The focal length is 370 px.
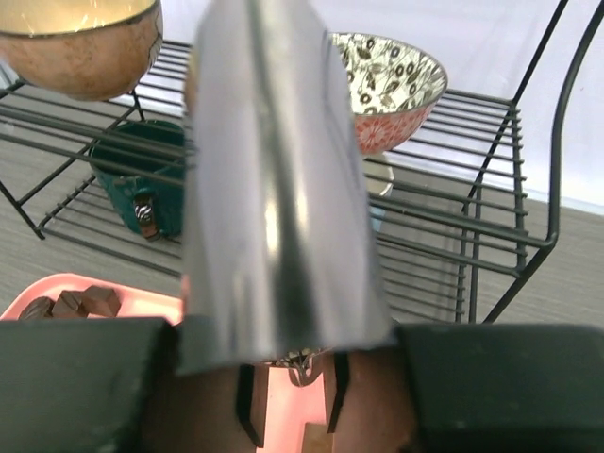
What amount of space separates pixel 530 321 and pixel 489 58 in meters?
0.27

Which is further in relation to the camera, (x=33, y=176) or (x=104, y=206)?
(x=33, y=176)

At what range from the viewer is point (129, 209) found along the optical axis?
335mm

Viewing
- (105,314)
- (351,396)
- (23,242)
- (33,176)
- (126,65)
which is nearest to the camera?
(351,396)

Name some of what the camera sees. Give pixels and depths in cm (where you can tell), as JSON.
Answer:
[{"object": "patterned bowl", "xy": [387, 85], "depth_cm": 27.3}, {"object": "tan bowl", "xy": [76, 46], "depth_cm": 24.4}, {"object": "green mug", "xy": [131, 179], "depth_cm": 30.9}, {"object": "wire rack", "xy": [490, 189]}]

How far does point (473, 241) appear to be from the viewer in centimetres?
33.1

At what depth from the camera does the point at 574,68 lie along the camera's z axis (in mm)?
209

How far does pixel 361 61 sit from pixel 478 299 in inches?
9.41

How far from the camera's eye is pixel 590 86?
0.37m

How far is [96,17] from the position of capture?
305 mm

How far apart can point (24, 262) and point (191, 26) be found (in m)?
0.34

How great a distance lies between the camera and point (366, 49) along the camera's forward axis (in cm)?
27.2

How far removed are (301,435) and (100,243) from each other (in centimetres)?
27.6

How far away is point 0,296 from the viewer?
0.34m

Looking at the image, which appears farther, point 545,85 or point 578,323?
point 545,85

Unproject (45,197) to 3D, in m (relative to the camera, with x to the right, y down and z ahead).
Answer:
(-0.303, -0.033, 0.430)

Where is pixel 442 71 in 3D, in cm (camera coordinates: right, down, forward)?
(8.8, -9.8, 23.3)

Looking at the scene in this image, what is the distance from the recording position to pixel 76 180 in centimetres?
44.8
